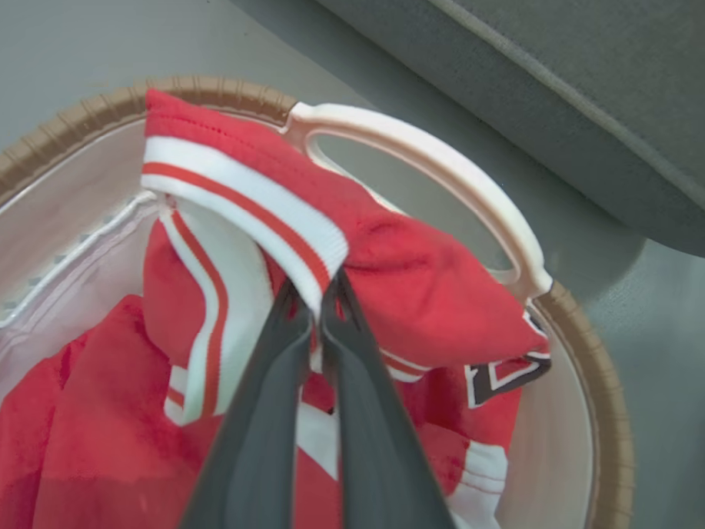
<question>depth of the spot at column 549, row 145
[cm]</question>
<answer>29 centimetres.</answer>
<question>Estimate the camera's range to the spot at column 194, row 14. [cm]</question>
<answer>33 centimetres.</answer>
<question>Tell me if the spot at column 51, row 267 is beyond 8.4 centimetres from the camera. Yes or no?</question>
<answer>Yes.</answer>
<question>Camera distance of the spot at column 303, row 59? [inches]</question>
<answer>14 inches.</answer>
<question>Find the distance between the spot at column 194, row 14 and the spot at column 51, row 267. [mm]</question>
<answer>285 millimetres.</answer>
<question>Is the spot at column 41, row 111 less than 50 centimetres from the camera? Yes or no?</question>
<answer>Yes.</answer>
